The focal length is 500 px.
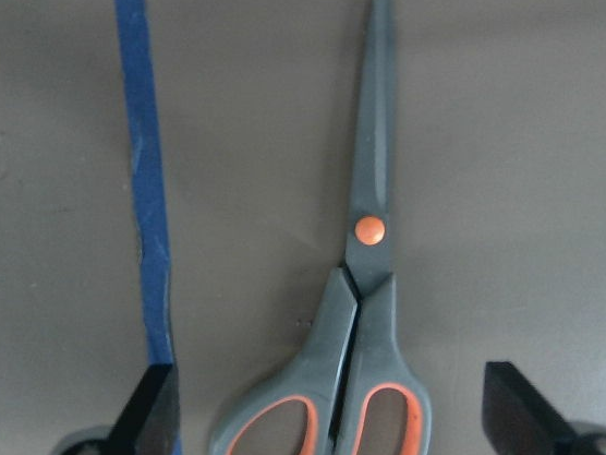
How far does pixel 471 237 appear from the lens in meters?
0.188

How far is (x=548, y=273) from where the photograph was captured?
0.633ft

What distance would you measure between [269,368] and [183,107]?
0.326ft

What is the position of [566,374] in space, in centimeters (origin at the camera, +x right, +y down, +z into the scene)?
(10.2, 5.7, 19.9)

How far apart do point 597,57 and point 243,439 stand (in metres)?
0.191

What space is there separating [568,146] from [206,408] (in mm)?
165

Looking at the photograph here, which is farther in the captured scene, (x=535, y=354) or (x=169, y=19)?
(x=535, y=354)

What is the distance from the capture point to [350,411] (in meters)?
0.183

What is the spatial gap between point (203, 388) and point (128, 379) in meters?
0.028

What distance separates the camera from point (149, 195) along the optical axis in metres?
0.175

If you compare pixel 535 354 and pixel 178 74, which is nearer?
pixel 178 74

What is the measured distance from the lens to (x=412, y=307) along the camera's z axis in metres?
0.189

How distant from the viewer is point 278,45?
17.3 centimetres

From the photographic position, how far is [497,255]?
0.190 meters

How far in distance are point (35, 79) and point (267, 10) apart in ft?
0.267

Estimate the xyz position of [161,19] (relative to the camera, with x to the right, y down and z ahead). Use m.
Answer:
(-0.047, -0.070, 0.168)

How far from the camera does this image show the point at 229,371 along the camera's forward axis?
7.33 inches

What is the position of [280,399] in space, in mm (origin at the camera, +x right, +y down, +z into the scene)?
(-8, 62, 181)

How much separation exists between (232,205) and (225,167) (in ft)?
0.045

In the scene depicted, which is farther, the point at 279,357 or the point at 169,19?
the point at 279,357

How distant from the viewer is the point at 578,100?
186 mm
